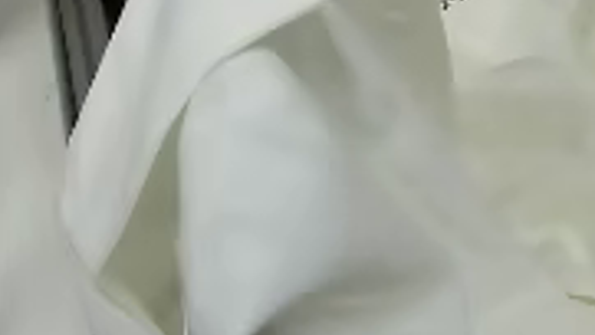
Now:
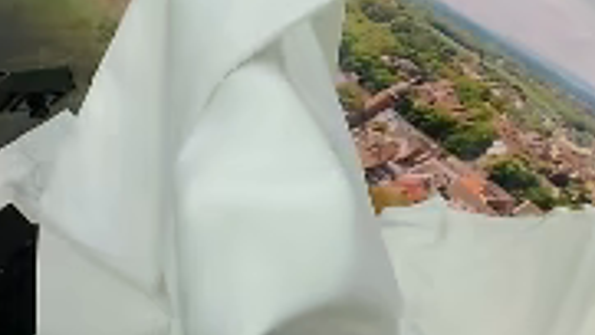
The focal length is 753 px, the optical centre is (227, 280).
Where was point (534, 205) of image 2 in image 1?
out of view
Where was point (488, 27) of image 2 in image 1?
out of view
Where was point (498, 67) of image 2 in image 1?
out of view
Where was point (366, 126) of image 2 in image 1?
out of view
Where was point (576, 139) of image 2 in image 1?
out of view
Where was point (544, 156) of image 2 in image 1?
out of view
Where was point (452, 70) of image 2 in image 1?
out of view
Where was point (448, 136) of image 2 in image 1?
out of view
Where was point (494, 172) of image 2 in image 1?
out of view
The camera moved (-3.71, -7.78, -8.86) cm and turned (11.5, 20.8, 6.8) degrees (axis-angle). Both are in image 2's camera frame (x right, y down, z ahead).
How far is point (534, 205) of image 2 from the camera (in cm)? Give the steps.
Same point in image 1: out of view, so can't triangulate
Depth by eye: about 63.9 cm
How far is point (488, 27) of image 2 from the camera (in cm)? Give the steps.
Same point in image 1: out of view, so can't triangulate
Depth by eye: about 79.1 cm
